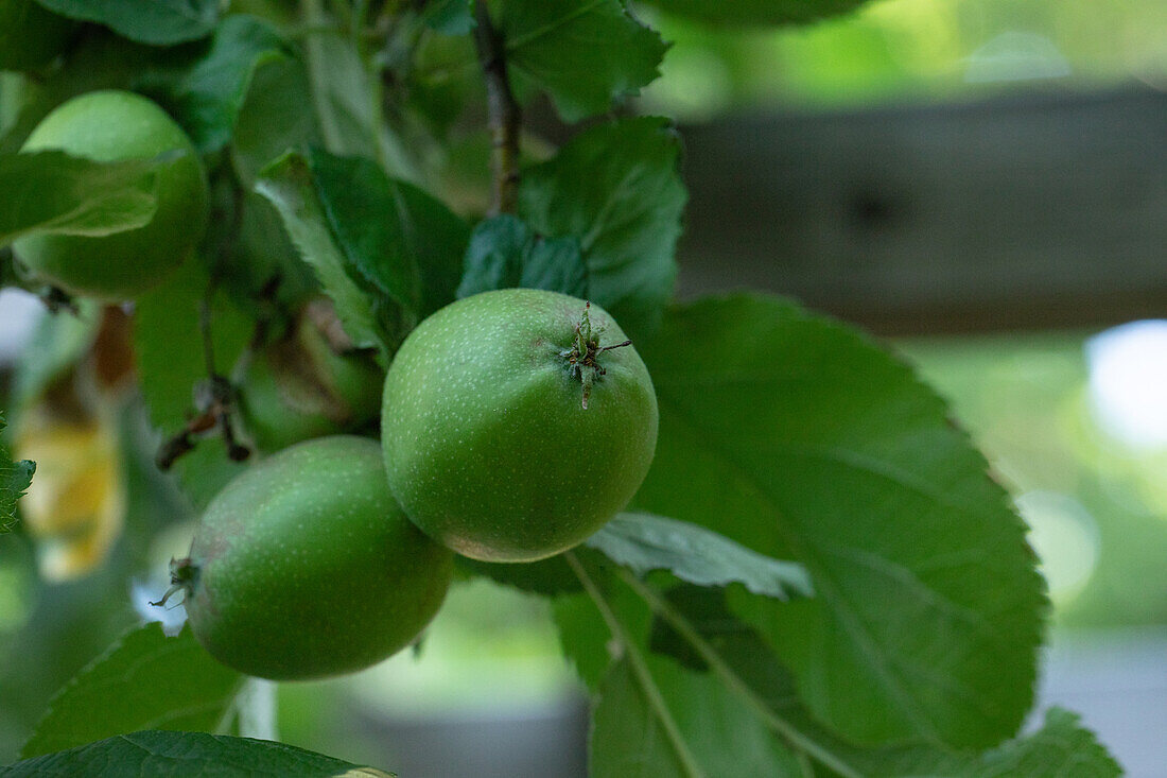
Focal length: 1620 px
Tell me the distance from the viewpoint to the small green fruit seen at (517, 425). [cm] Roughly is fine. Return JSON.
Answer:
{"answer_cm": 25}
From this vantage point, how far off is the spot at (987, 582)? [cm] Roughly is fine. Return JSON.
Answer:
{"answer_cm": 35}
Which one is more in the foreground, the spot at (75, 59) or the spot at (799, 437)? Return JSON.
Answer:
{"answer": "spot at (75, 59)"}
